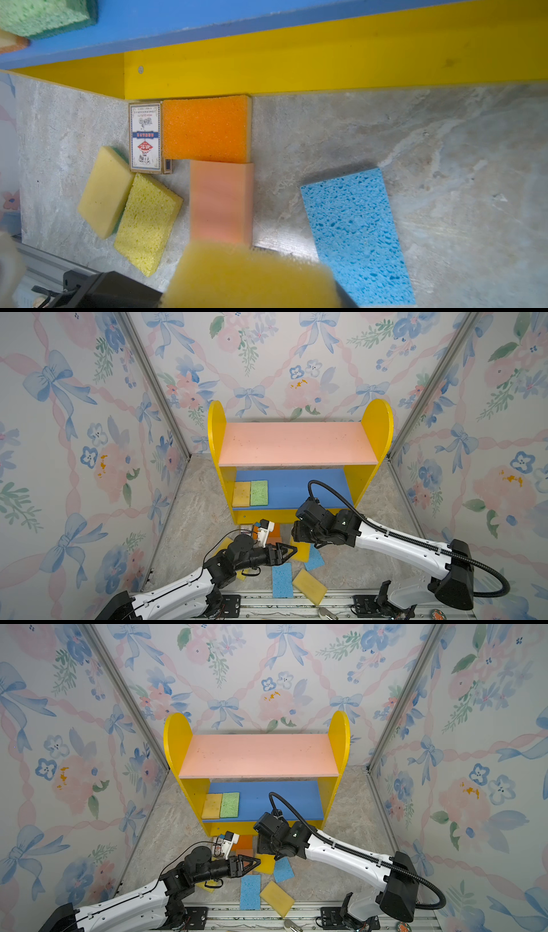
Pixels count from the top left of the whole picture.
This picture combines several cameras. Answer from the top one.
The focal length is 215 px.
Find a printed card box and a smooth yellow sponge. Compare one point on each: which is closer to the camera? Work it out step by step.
Printed card box: at (145, 137), depth ~ 28.7 cm
Smooth yellow sponge: at (105, 191), depth ~ 31.7 cm
Depths: 28.7 < 31.7
Answer: printed card box
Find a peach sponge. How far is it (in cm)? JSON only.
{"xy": [220, 202], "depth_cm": 24.2}
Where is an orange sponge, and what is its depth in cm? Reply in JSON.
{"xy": [206, 129], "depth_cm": 25.2}
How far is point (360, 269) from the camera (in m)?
0.21
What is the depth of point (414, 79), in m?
0.19
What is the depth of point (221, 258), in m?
0.08
